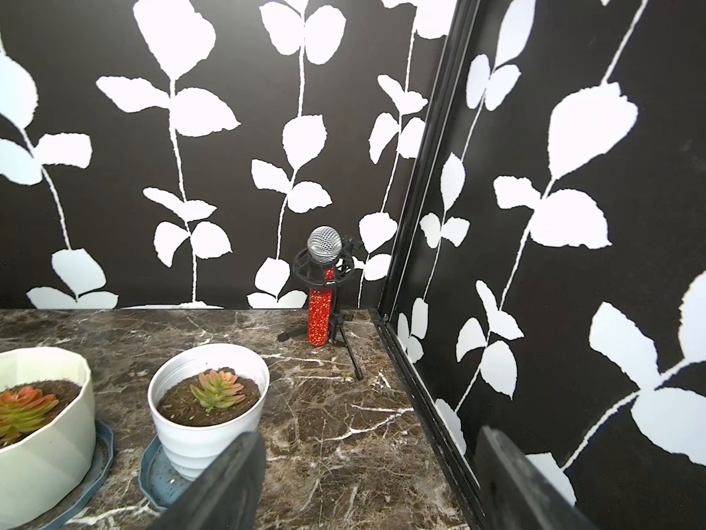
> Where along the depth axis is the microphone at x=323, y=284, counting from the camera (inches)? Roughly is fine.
18 inches.
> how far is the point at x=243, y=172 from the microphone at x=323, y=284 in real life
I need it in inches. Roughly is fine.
11 inches.
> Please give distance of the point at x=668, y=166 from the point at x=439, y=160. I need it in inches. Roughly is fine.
16 inches.
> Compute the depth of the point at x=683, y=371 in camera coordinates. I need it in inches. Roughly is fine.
10 inches.
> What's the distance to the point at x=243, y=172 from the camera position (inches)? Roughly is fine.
23 inches.
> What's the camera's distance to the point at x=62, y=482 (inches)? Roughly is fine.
13 inches.
